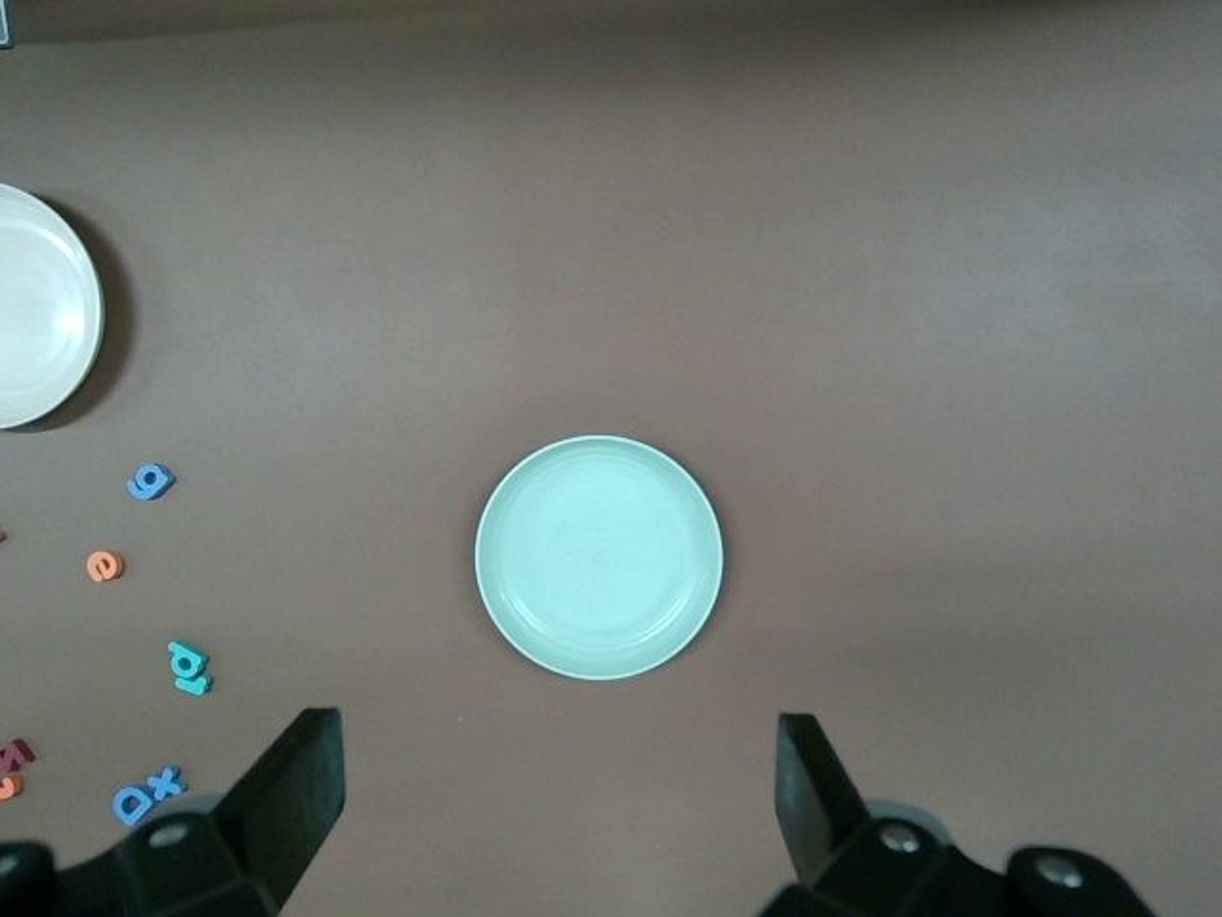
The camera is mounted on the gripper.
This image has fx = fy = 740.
From this photo, how wide is the mint-green plate (cm)? Return JSON.
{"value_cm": 19.8}
